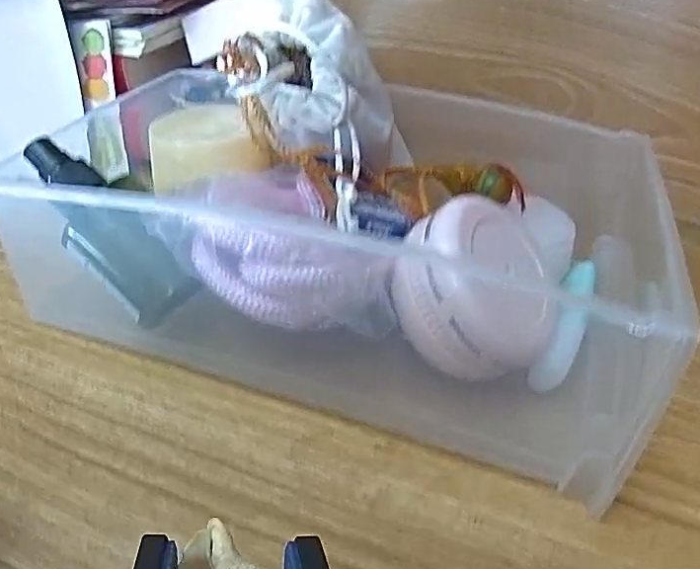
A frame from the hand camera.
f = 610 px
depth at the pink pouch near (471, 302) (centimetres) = 16.2
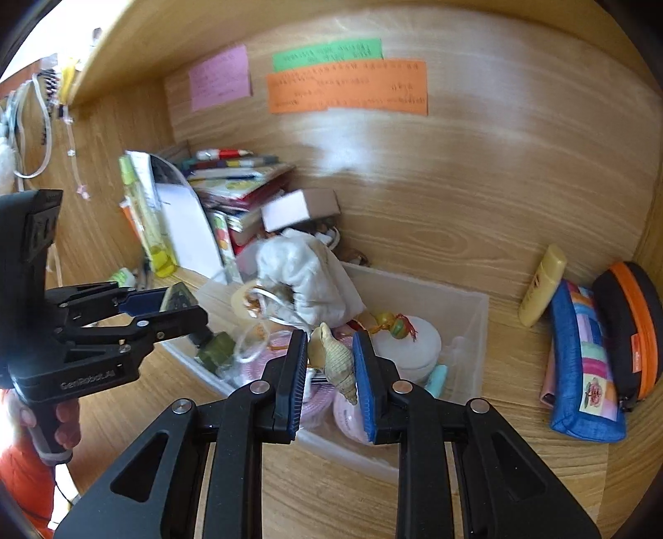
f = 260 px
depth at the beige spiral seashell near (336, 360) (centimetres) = 11.5
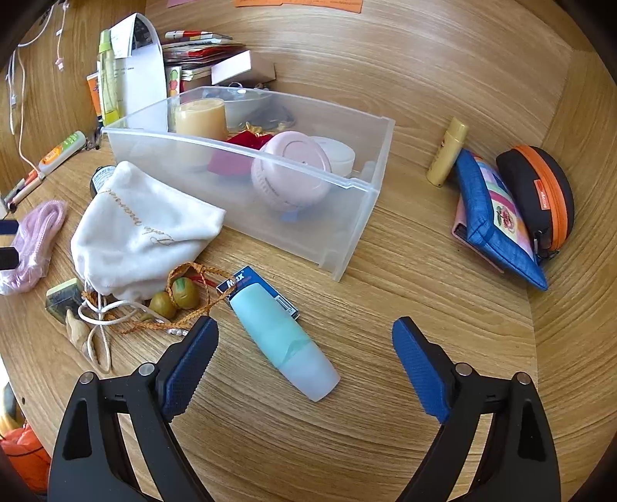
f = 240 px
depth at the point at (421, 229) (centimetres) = 22.1
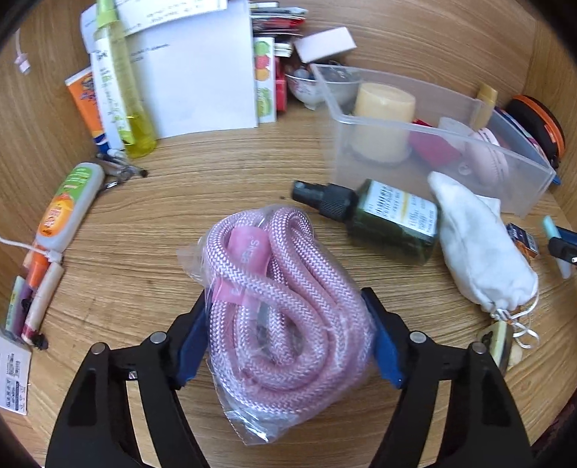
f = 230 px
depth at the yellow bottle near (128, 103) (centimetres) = 17.3
